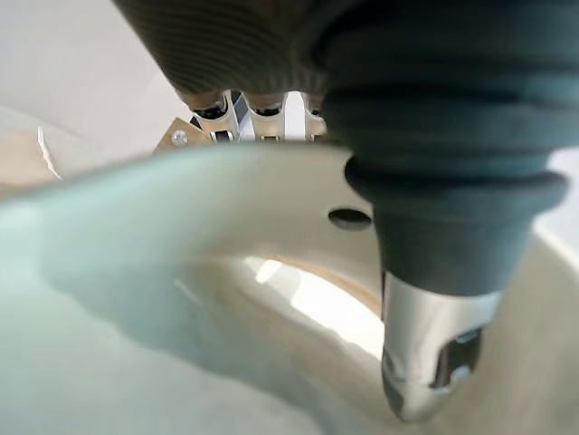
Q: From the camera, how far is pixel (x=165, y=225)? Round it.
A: 10 cm
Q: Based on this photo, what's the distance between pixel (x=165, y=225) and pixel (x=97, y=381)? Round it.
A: 5 cm
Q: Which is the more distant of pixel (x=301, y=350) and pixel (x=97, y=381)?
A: pixel (x=301, y=350)
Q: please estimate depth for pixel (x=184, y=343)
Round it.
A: 13 cm
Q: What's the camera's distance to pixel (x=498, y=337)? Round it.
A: 7 cm
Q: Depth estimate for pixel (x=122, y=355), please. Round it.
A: 7 cm
